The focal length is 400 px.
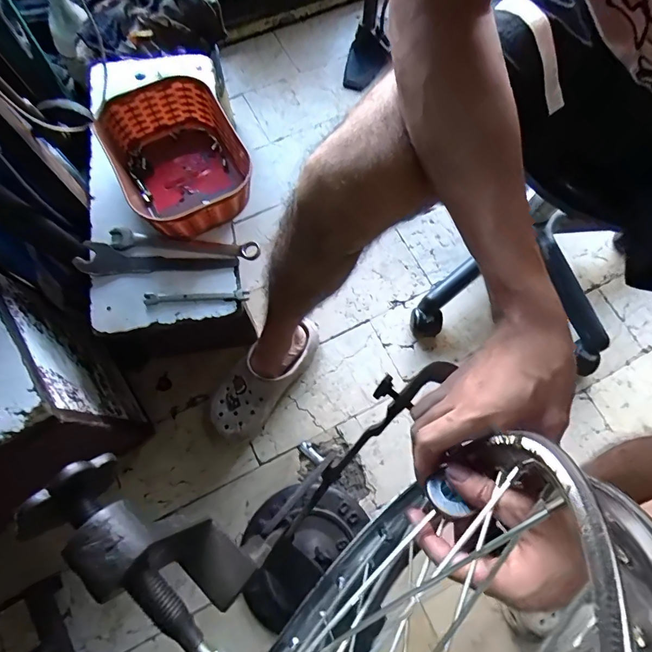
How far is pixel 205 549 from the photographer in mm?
349

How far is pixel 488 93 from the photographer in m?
0.264

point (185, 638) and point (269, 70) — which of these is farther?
point (269, 70)

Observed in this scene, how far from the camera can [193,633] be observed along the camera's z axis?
229 millimetres

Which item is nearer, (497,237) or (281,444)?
(497,237)

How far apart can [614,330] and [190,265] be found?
0.784m

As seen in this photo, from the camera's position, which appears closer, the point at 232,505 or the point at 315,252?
the point at 315,252

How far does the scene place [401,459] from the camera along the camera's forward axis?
27.74 inches

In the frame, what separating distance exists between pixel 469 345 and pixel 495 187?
54.3 centimetres

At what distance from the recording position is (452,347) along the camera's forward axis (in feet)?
2.555

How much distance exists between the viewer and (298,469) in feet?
2.308

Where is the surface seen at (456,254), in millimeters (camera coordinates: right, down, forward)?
(267, -147, 824)

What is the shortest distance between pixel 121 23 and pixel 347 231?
61.8cm

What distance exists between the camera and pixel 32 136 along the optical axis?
45.7cm

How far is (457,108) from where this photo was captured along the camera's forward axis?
262mm

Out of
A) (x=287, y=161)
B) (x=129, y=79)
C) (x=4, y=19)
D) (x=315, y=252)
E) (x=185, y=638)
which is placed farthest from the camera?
(x=287, y=161)

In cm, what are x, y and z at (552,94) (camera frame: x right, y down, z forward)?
(20.1, -20.5, 35.7)

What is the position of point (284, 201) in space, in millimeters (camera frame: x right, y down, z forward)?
(-88, -269, 869)

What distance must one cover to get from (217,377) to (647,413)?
0.797 m

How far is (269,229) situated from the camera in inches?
32.82

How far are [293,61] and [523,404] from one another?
0.983 metres

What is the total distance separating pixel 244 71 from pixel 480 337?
2.642 feet

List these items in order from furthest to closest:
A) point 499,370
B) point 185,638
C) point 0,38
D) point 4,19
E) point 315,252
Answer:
point 0,38, point 4,19, point 315,252, point 499,370, point 185,638
